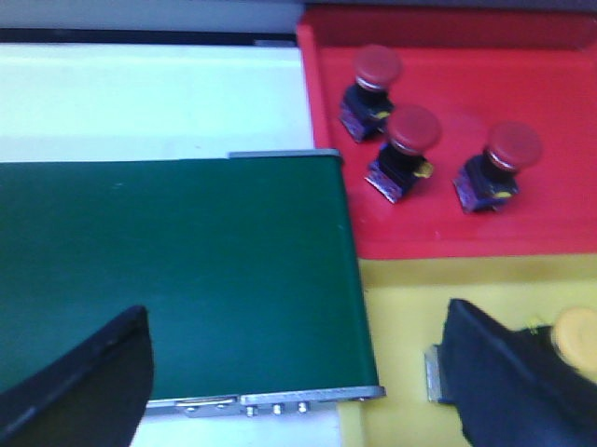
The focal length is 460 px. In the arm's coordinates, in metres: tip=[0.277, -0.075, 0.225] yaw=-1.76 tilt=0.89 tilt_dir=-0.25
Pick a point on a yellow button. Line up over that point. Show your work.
Yellow button: at (575, 328)
Spot straight below the gripper: (285, 428)
Gap right in the image ≈ 0.165 m
Gap up in the image ≈ 0.045 m
Image right, in the arm's axes = (cos(yaw), sin(yaw)) = (cos(-1.76), sin(-1.76)) = (-0.188, -0.982)
Image up, in the arm's axes = (-sin(yaw), cos(yaw)) = (0.982, -0.188)
Move = gap right · image right + gap up · image up = 0.165 · (-0.188, -0.982) + 0.045 · (0.982, -0.188) = (0.013, -0.170) m
Goal = tip + move = (0.277, -0.075) + (0.013, -0.170) = (0.290, -0.245) m
Length of the move = √(0.013² + (-0.170)²) = 0.170 m
Lined up before the move (within 0.02 m)? 0.170 ≥ 0.02, so no
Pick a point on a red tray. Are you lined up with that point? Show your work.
Red tray: at (481, 67)
Spot straight below the gripper: (285, 428)
Gap right in the image ≈ 0.194 m
Gap up in the image ≈ 0.324 m
Image right, in the arm's axes = (cos(yaw), sin(yaw)) = (cos(-1.76), sin(-1.76)) = (-0.188, -0.982)
Image up, in the arm's axes = (-sin(yaw), cos(yaw)) = (0.982, -0.188)
Move = gap right · image right + gap up · image up = 0.194 · (-0.188, -0.982) + 0.324 · (0.982, -0.188) = (0.282, -0.251) m
Goal = tip + move = (0.277, -0.075) + (0.282, -0.251) = (0.559, -0.326) m
Length of the move = √(0.282² + (-0.251)²) = 0.378 m
Lined up (within 0.02 m)? 0.378 ≥ 0.02, so no
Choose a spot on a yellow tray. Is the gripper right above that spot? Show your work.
Yellow tray: at (520, 291)
Spot straight below the gripper: (285, 428)
Gap right in the image ≈ 0.179 m
Gap up in the image ≈ 0.094 m
Image right, in the arm's axes = (cos(yaw), sin(yaw)) = (cos(-1.76), sin(-1.76)) = (-0.188, -0.982)
Image up, in the arm's axes = (-sin(yaw), cos(yaw)) = (0.982, -0.188)
Move = gap right · image right + gap up · image up = 0.179 · (-0.188, -0.982) + 0.094 · (0.982, -0.188) = (0.059, -0.193) m
Goal = tip + move = (0.277, -0.075) + (0.059, -0.193) = (0.336, -0.268) m
Length of the move = √(0.059² + (-0.193)²) = 0.202 m
Lined up (within 0.02 m)? 0.202 ≥ 0.02, so no
